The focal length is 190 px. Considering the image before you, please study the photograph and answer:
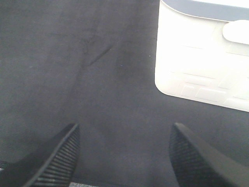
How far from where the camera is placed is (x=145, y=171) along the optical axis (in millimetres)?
300

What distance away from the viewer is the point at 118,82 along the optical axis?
1.290ft

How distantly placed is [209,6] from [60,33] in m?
0.373

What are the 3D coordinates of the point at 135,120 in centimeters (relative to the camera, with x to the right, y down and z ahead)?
(1.9, 6.1, 34.6)

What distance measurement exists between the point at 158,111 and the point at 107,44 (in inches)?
7.86

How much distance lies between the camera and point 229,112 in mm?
349

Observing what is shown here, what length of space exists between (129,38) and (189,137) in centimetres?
39.1

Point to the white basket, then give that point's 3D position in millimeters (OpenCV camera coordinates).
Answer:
(202,66), at (107, -28, 268)

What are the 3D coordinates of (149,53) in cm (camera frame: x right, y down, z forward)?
(5.7, -7.3, 43.3)

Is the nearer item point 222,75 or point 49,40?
point 222,75

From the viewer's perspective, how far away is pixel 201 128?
33.5cm

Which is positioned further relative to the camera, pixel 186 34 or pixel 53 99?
pixel 53 99

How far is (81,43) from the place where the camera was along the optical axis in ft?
1.494

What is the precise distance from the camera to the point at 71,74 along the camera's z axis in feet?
1.336

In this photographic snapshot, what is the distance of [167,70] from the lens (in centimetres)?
30.2

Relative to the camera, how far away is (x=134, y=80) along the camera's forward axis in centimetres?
39.4

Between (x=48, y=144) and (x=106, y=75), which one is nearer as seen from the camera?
(x=48, y=144)

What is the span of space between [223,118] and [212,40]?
0.175m
